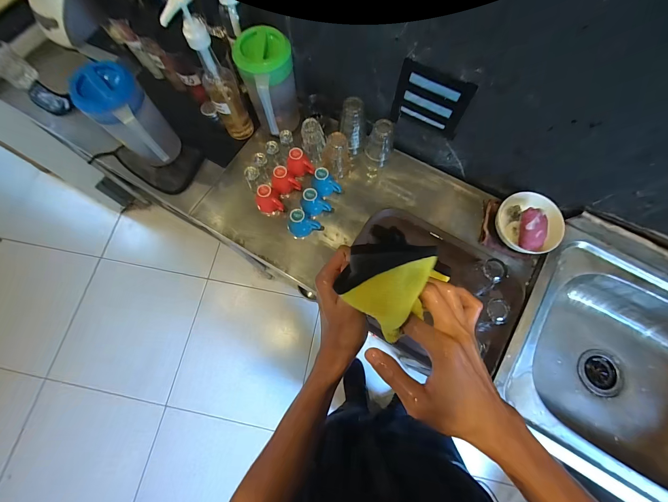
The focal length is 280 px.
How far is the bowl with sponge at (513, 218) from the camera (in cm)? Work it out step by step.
Edge pixels: (494, 223), (565, 223)
Actual size ~ 16.4 cm
Size in the image = 565 - 494 = 71 px
Distance = focal length * actual size / size in the image = 280 * 16.4 / 71 = 64.7 cm
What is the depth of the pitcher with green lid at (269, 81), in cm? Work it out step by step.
Edge pixels: (248, 27), (293, 131)
Actual size ~ 28.1 cm
Size in the image = sqrt((293 - 248)**2 + (131 - 27)**2) = 113 px
Distance = focal length * actual size / size in the image = 280 * 28.1 / 113 = 69.6 cm
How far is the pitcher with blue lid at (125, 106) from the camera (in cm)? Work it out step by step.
Edge pixels: (77, 69), (181, 152)
Actual size ~ 31.5 cm
Size in the image = sqrt((181 - 77)**2 + (152 - 69)**2) = 133 px
Distance = focal length * actual size / size in the image = 280 * 31.5 / 133 = 66.3 cm
